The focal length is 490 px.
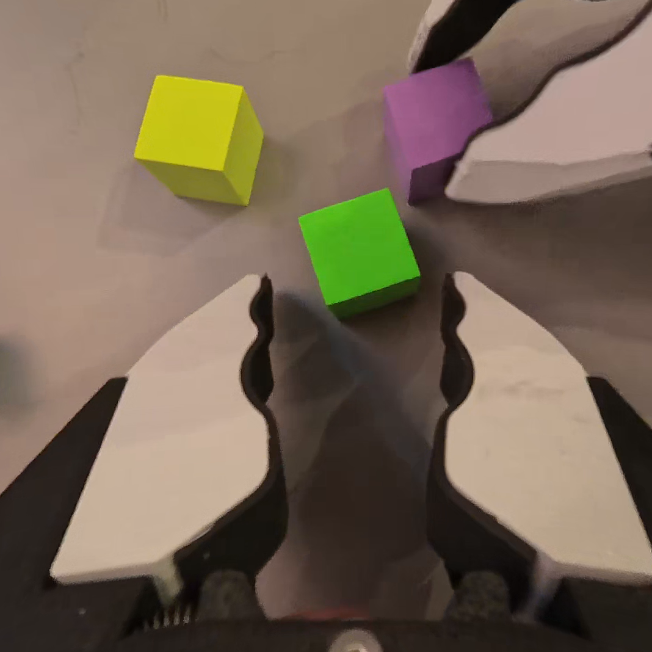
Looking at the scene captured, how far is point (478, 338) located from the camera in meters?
0.099

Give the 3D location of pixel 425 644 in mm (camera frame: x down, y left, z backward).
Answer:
(32, -10, -50)

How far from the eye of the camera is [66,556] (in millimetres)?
65

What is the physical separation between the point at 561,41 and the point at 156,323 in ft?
0.515

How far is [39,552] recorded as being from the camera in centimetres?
6.6

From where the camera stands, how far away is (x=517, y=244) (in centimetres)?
14.6

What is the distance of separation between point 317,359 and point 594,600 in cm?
10.1

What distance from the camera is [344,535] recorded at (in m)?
0.140

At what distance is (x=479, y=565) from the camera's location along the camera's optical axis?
6.8 centimetres

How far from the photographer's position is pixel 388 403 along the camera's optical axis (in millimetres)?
144

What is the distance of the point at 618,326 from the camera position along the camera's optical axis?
0.454 feet

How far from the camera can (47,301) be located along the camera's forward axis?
0.529 ft

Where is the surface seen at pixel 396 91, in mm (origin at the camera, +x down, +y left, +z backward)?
(-63, -20, -131)

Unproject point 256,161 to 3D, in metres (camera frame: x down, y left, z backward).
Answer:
(-0.052, 0.021, -0.156)

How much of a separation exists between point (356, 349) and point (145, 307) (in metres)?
0.067
